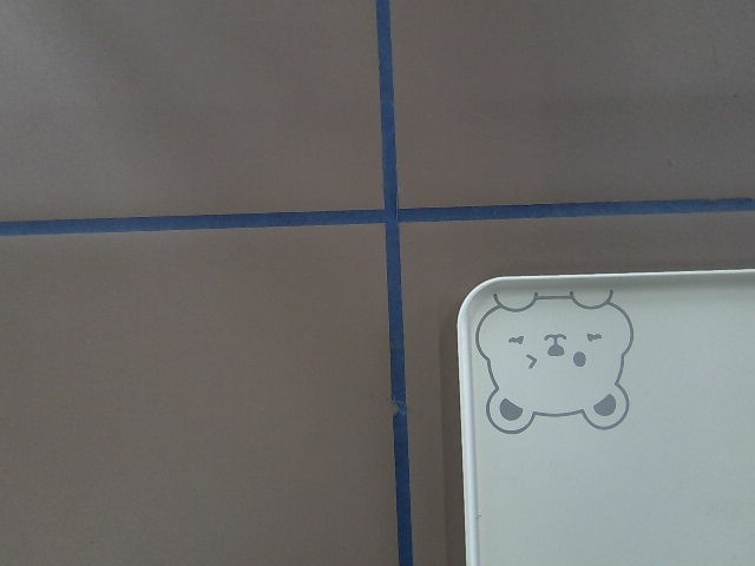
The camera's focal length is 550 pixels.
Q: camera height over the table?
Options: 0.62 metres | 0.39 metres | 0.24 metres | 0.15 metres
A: 0.39 metres
